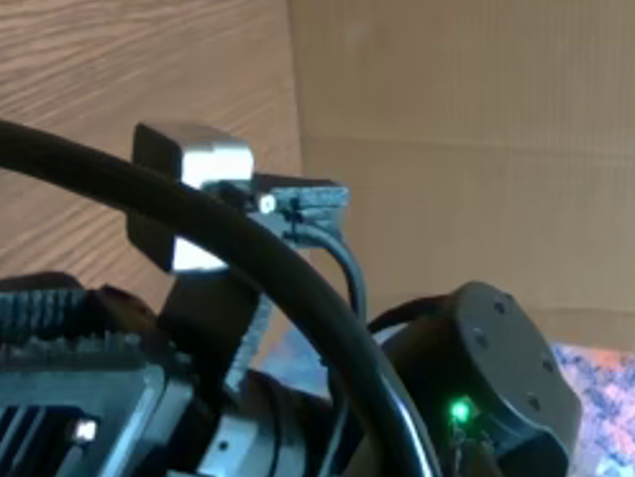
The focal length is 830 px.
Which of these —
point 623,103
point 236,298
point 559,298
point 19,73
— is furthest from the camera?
point 559,298

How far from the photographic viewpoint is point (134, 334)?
0.255 m

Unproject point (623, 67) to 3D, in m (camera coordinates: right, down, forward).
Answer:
(0.280, -0.156, 0.724)

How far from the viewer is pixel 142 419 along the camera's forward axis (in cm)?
23.4

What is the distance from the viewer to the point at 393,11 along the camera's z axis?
0.785 m

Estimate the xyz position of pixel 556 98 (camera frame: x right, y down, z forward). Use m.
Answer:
(0.227, -0.132, 0.761)

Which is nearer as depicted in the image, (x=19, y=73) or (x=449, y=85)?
(x=19, y=73)

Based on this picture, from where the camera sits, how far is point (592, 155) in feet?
2.532

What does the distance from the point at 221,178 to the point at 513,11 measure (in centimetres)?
56.0

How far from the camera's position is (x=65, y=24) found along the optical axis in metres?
0.542

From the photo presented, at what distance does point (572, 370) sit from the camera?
90.4 centimetres

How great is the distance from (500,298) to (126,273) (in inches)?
15.28

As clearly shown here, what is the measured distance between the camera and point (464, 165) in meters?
0.827

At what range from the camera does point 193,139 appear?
0.847ft

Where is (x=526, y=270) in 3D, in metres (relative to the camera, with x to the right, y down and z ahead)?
(0.219, 0.033, 0.854)

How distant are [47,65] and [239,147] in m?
0.313

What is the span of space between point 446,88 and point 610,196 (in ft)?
0.629

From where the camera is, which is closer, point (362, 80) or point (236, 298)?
point (236, 298)

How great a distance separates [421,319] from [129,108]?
0.381 m

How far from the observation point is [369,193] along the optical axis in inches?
34.72

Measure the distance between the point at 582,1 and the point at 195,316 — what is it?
56.9cm

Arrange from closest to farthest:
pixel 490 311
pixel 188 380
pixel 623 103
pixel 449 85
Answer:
1. pixel 188 380
2. pixel 490 311
3. pixel 623 103
4. pixel 449 85

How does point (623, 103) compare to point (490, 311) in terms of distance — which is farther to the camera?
point (623, 103)
